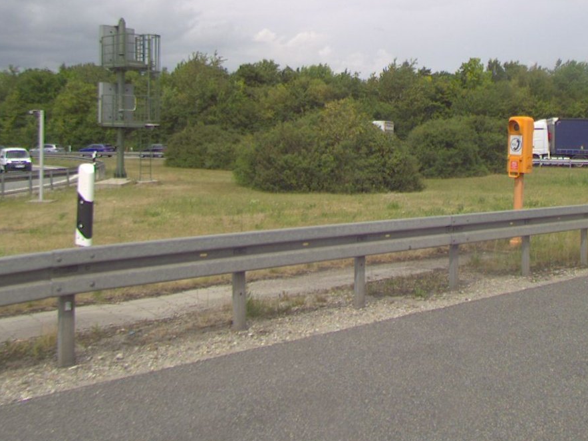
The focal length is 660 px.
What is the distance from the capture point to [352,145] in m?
25.0

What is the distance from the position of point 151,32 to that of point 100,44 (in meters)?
2.41

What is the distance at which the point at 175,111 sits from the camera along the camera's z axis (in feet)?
255

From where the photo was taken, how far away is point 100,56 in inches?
1066

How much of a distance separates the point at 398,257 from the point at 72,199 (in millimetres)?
13985

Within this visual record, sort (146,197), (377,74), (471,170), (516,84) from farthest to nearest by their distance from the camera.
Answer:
(377,74) > (516,84) > (471,170) > (146,197)

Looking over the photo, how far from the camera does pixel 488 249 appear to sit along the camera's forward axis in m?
9.58

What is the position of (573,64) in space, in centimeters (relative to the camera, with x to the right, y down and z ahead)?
(3338, -1785, 7522)

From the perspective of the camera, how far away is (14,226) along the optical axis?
13864 mm

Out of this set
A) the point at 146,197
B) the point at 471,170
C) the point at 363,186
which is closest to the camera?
the point at 146,197

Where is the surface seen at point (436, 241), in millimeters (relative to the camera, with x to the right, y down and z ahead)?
(1461, 209, 6745)

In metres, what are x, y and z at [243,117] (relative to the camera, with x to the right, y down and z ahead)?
(-5.54, -10.94, 72.56)

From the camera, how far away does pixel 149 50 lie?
88.6 ft

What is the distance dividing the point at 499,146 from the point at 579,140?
15.0m

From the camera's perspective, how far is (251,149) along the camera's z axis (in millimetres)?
26820

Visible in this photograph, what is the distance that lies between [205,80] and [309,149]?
55730 mm

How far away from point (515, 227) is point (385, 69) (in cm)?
6141

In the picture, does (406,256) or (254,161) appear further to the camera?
(254,161)

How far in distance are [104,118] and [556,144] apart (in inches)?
1514

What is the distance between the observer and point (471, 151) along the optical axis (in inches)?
1471

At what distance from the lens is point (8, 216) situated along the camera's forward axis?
49.4 feet

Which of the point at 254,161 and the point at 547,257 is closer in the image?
the point at 547,257

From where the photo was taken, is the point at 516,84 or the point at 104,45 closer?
the point at 104,45
